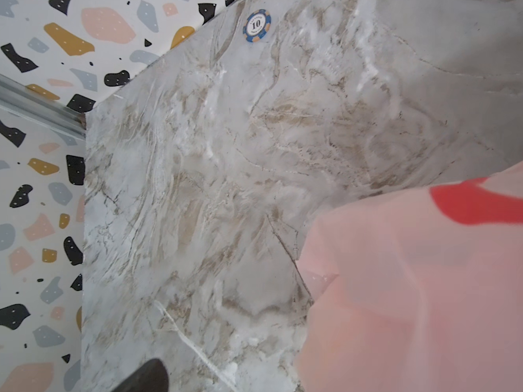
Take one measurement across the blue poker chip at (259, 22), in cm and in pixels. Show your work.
Physical span: about 3.9 cm
Opposite edges: (245, 37), (268, 14)
Span in the image = sqrt((268 - 245)^2 + (37 - 14)^2) = 33 px
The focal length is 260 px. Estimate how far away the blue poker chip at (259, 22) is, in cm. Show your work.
Distance from the camera = focal length * physical span / span in the image = 260 * 3.9 / 33 = 30.7 cm
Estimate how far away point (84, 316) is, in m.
0.38
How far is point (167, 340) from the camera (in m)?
0.30
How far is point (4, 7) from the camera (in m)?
0.34
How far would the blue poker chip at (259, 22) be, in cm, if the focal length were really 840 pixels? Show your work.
Distance from the camera = focal length * physical span / span in the image = 840 * 3.9 / 33 = 99.3 cm
